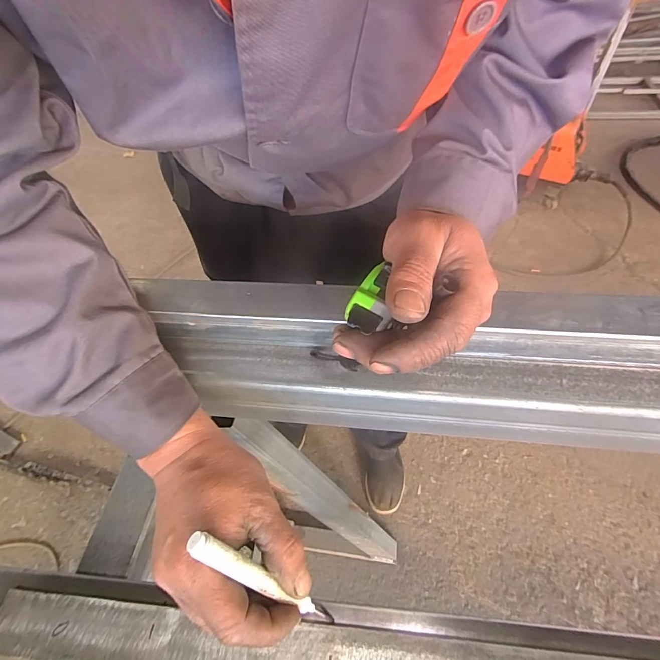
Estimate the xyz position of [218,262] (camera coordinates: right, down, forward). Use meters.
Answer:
(-0.160, -0.097, 0.538)

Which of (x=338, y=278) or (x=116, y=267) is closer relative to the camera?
(x=116, y=267)

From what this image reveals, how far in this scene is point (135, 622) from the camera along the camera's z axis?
0.26 metres

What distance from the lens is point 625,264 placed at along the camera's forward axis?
1543mm

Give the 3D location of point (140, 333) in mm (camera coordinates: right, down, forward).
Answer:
(-136, 2, 268)

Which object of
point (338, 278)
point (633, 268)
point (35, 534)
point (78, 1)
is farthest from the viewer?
point (633, 268)

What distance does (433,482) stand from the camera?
3.410ft

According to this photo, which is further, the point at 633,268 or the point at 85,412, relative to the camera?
the point at 633,268

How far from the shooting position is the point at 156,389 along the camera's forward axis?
0.26m

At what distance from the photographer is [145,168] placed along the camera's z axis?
1961mm

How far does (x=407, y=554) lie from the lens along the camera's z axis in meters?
0.94

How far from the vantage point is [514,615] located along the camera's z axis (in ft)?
2.79

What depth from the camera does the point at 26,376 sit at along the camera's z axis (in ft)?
0.79

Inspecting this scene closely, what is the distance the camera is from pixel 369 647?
0.814ft

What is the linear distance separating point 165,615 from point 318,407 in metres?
0.18

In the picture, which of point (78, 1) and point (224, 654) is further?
point (224, 654)

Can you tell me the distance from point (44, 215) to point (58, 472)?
115.4 cm

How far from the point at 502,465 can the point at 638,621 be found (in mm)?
400

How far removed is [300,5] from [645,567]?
128.1cm

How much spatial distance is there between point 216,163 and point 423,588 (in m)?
1.00

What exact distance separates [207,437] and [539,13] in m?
0.37

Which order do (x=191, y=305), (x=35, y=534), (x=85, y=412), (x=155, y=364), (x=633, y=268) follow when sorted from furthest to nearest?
(x=633, y=268) > (x=35, y=534) > (x=191, y=305) > (x=155, y=364) > (x=85, y=412)

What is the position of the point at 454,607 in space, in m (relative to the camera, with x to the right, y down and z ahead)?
(0.292, 0.650, 0.872)
